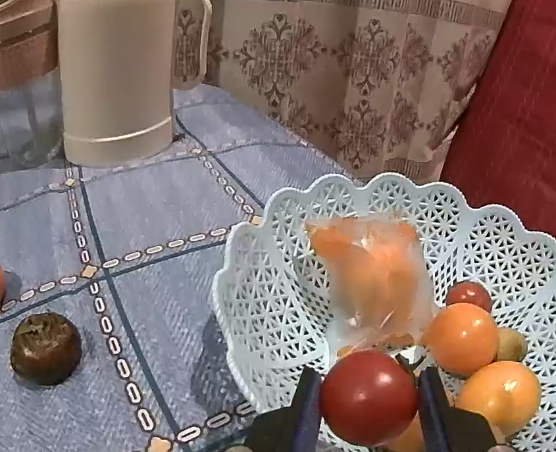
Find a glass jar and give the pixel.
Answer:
[25, 72]

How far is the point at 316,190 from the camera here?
245mm

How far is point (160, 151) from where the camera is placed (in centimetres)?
39.8

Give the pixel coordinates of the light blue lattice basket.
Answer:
[539,250]

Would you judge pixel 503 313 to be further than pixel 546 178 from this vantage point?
No

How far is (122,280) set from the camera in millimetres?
243

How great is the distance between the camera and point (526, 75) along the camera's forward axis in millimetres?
834

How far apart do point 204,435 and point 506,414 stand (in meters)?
0.139

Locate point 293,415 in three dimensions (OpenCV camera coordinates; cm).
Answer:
(0.2, 4.7, 9.4)

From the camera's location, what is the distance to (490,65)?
0.923m

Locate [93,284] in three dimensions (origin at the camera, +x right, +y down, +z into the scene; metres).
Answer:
(-0.119, 0.033, 0.238)

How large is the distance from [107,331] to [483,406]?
200 millimetres

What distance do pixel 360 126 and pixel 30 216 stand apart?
25.05 inches

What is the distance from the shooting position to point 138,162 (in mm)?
370

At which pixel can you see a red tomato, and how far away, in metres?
(368,396), 0.102 metres

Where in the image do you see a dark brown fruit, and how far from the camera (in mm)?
(45, 349), 177 mm

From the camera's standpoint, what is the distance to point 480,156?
3.191 feet

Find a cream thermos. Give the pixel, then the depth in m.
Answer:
[118, 46], 0.316 m

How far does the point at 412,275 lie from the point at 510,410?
0.087 metres

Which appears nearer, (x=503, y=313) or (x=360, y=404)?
(x=360, y=404)

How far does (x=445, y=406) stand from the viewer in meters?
0.088

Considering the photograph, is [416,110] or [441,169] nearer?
[416,110]
